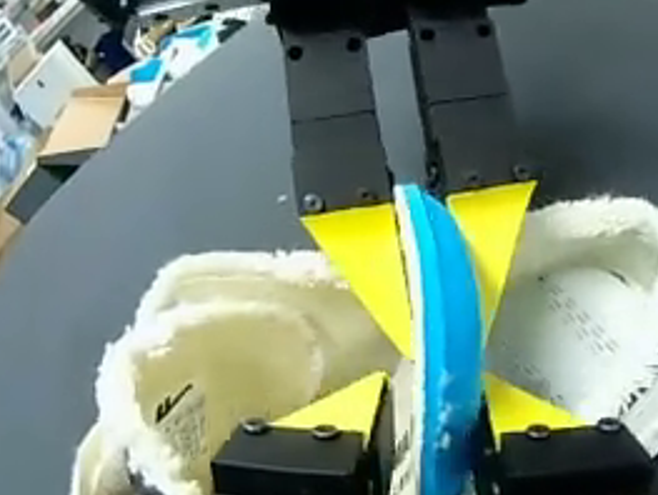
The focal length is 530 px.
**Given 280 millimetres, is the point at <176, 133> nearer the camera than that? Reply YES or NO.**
NO

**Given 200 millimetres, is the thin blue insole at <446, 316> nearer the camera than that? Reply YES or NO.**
YES

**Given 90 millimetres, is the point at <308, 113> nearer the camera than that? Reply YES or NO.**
NO

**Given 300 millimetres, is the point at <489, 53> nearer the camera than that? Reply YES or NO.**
YES

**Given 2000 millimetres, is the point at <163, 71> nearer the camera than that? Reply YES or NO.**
YES

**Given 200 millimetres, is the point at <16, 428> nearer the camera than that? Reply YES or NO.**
NO

